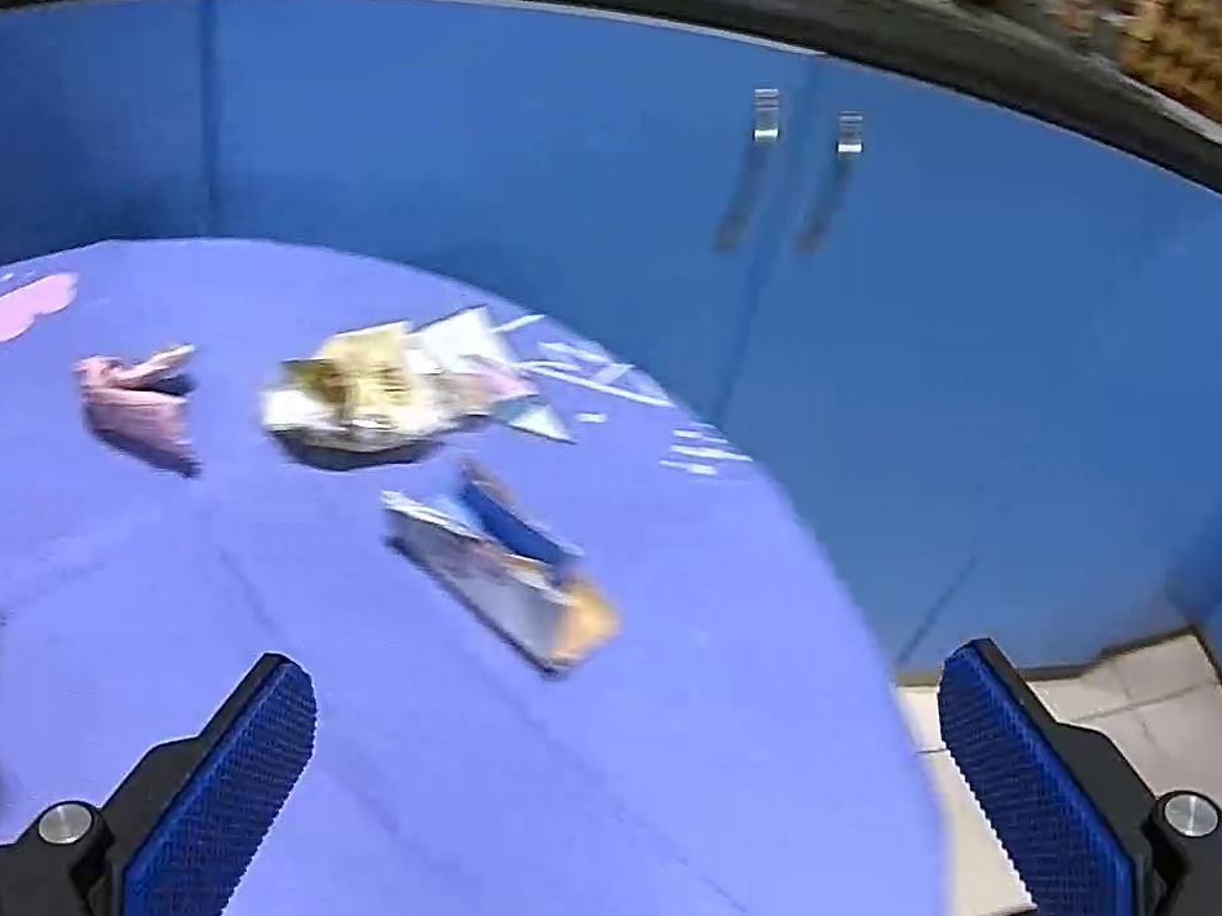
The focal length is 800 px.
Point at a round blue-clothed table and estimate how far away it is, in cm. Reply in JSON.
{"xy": [395, 780], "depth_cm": 20.3}
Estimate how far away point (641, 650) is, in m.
0.258
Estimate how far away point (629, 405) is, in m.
0.361
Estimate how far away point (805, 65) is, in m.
0.440
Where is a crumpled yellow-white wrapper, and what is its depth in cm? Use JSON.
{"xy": [370, 393], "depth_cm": 30.1}
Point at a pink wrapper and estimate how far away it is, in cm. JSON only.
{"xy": [144, 399], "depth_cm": 25.3}
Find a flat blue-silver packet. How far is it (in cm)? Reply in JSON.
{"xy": [512, 567], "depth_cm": 23.9}
